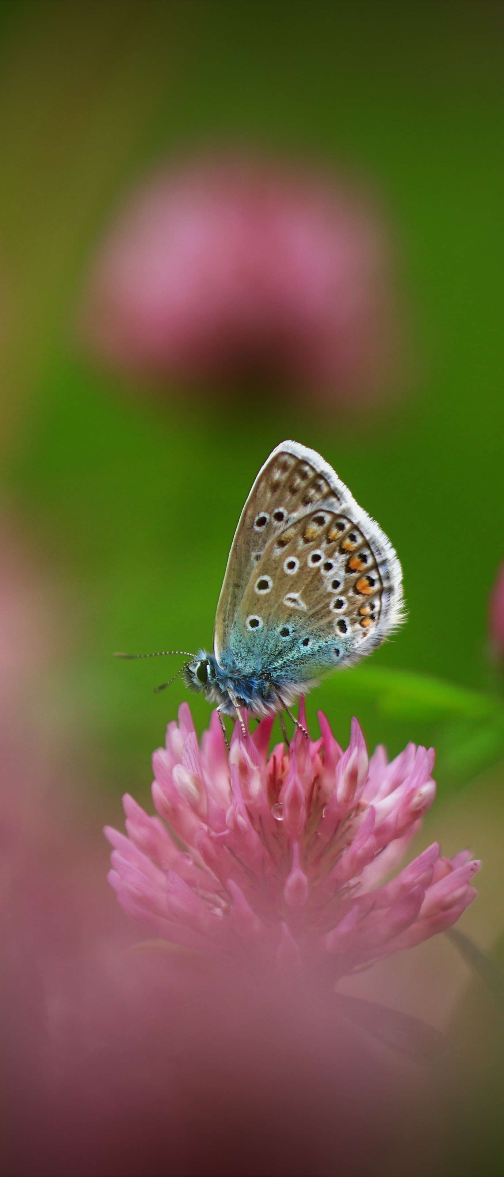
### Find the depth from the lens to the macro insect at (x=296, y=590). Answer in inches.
around 3.1 in

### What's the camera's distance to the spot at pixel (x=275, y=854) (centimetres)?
around 6.3 cm

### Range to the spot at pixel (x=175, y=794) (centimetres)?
around 6.5 cm

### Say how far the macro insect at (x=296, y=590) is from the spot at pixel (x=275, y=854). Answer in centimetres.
around 2.0 cm

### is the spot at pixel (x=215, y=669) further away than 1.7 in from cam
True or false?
true

